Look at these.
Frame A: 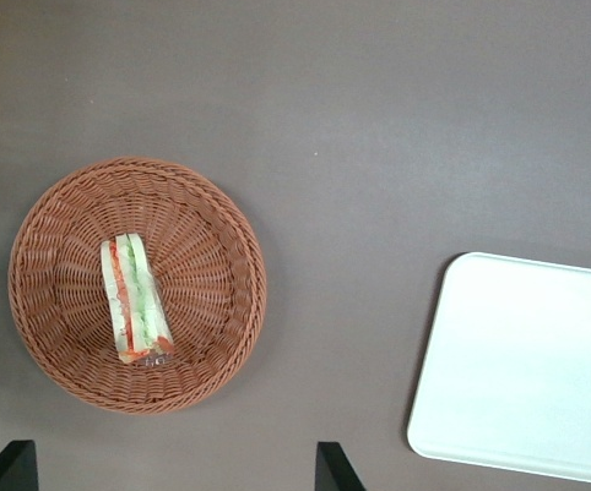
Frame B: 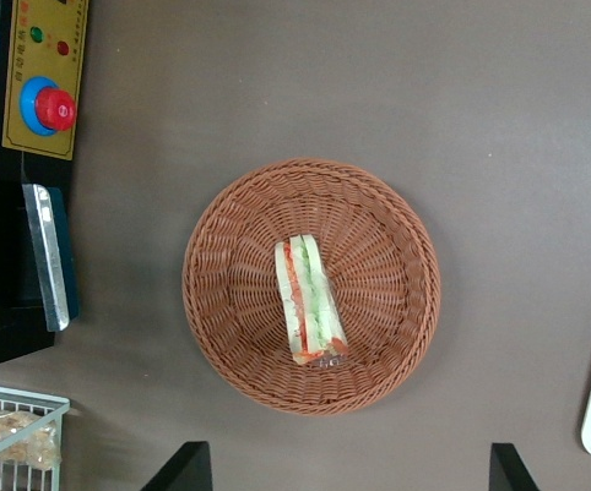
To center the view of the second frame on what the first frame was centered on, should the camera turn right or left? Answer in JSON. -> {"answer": "right"}
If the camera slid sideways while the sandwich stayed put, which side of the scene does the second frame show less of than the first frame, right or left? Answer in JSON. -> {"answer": "right"}
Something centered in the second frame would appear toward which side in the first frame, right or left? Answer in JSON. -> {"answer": "left"}
